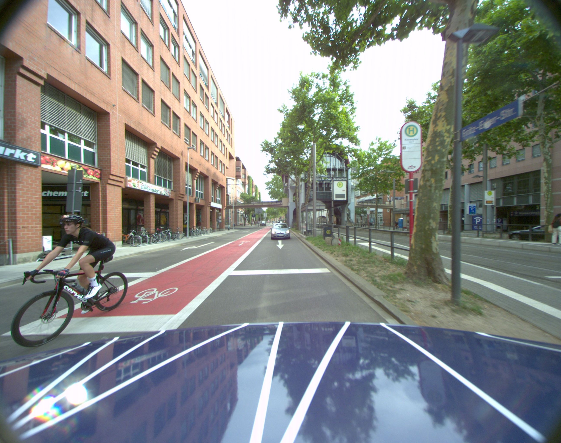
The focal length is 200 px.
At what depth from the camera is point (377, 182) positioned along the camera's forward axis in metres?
34.7

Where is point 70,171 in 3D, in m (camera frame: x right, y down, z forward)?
(-9.82, -2.44, 9.16)

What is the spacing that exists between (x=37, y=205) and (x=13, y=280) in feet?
11.3

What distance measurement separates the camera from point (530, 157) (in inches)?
832

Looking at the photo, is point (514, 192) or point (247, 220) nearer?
point (514, 192)

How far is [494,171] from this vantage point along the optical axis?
24.7 m

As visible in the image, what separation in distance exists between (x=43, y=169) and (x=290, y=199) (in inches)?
1455

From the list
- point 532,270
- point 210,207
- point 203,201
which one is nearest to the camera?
point 532,270

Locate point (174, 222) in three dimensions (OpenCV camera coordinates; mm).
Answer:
(-9818, -139, 18028)

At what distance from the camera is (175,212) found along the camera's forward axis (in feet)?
59.3

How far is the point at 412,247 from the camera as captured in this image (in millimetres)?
4490

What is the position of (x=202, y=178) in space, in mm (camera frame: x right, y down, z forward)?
(-10316, -5865, 25552)

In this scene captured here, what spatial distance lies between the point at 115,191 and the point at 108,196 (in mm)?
591

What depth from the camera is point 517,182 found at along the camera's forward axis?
22545 mm

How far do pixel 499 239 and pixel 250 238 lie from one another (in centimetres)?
1922

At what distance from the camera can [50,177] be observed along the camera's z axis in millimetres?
8644

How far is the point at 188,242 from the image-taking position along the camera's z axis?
54.2 ft

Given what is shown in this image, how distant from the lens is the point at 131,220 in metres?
21.7

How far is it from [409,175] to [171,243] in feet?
51.4

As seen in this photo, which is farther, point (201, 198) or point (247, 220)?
point (247, 220)

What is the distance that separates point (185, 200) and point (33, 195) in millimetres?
12590

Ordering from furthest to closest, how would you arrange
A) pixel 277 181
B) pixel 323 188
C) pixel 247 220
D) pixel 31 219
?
pixel 247 220 → pixel 277 181 → pixel 323 188 → pixel 31 219

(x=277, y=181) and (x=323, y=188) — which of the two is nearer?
(x=323, y=188)
